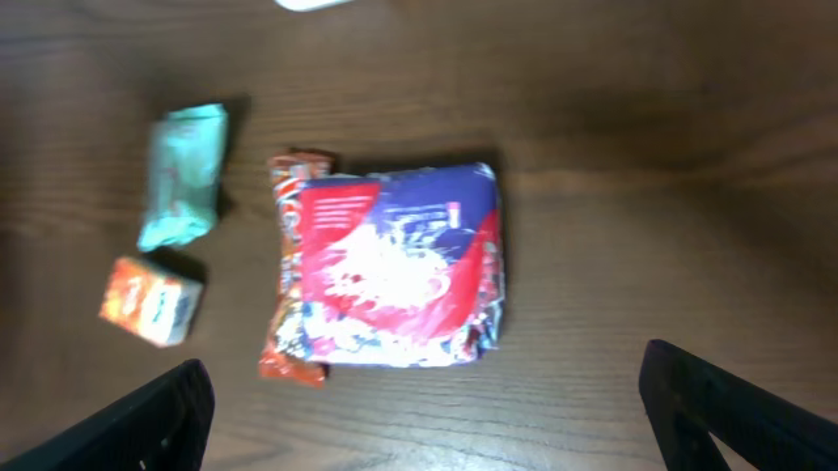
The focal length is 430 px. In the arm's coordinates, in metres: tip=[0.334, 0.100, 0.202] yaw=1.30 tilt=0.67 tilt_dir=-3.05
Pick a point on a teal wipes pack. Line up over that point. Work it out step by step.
Teal wipes pack: pixel (187, 139)
Spot straight below the gripper: (491, 344)
Error right in the picture ≈ -0.230 m
Error up in the picture ≈ 0.150 m
Picture right, in the arm's axes = (cos(yaw), sin(yaw)) = (cos(1.30), sin(1.30)) = (0.267, 0.964)
Picture up, in the arm's axes = (-sin(yaw), cos(yaw)) = (-0.964, 0.267)
Move = error right × picture right + error up × picture up = -0.230 × (0.267, 0.964) + 0.150 × (-0.964, 0.267) = (-0.206, -0.182) m
Goal = tip + move = (0.334, 0.100) + (-0.206, -0.182) = (0.128, -0.082) m
Distance to move = √((-0.206)² + (-0.182)²) = 0.275 m
Lined up already (within 0.02 m)? 0.275 ≥ 0.02, so no
